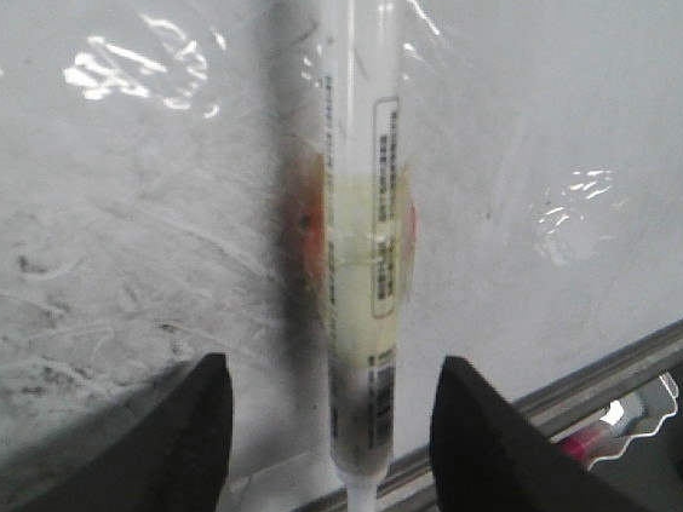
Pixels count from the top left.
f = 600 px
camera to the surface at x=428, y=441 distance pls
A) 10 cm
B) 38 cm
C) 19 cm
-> C
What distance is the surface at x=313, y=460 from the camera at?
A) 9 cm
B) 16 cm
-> B
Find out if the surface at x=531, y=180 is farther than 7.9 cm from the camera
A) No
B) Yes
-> B
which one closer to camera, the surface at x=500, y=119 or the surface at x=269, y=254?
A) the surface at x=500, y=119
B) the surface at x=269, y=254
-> B
